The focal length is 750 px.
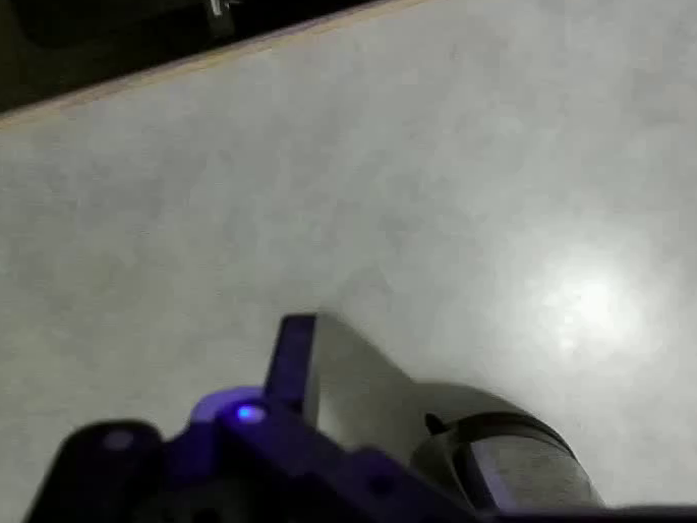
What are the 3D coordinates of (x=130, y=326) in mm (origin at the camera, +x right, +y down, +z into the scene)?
(-184, 55, 645)

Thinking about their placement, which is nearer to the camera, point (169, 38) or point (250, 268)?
point (250, 268)

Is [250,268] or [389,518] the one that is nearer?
[389,518]

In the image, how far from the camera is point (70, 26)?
944mm

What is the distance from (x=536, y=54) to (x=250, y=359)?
0.348 metres

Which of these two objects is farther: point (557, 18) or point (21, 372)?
point (21, 372)

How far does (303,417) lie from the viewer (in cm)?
12.8

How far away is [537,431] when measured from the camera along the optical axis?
64.1 cm

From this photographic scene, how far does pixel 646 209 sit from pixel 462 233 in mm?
156

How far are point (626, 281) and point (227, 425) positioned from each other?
57.6cm

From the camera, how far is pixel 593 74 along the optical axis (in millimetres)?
590

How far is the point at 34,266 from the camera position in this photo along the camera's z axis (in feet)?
2.085

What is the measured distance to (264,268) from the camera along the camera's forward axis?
2.070 ft

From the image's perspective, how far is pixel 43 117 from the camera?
23.91 inches

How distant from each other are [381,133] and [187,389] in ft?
0.907

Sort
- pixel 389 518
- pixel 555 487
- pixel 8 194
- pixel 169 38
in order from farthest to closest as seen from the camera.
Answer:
pixel 169 38, pixel 8 194, pixel 555 487, pixel 389 518

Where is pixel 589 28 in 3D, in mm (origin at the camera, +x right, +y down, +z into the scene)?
(191, -184, 582)

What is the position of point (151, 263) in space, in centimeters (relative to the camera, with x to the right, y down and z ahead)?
(-16.4, 0.1, 63.2)

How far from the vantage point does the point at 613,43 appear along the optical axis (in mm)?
584

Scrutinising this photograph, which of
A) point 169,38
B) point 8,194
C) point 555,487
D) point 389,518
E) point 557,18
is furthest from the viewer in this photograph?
point 169,38

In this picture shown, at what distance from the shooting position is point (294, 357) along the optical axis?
137 millimetres

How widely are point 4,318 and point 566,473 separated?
1.575 feet

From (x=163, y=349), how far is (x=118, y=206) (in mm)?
128
